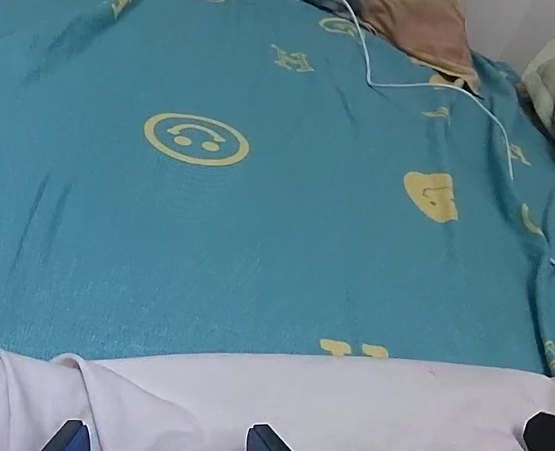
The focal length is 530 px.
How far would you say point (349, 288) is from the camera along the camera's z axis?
0.311 meters

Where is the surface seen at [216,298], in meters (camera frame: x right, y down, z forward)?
(-0.031, 0.036, 0.265)

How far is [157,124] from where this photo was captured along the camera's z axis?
1.203 feet

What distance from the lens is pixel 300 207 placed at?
35.3 cm

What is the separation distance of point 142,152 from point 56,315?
14.6 centimetres

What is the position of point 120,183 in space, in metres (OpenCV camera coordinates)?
(-0.091, -0.026, 0.304)

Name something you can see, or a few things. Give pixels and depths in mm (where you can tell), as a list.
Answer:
- bed (164, 212): 299 mm
- white garment (236, 419)

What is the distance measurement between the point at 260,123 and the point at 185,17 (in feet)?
0.677

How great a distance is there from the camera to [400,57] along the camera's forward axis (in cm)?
74.4

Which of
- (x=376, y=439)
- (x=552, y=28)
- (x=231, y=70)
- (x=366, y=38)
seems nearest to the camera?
(x=376, y=439)

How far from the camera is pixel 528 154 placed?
2.263ft

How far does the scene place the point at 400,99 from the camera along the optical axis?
59.3 cm

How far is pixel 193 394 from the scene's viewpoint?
7.11 inches

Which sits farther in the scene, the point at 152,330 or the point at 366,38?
the point at 366,38

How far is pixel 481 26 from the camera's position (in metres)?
1.237

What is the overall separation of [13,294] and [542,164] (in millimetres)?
690

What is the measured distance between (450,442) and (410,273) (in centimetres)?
15.4

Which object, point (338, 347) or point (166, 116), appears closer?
point (338, 347)
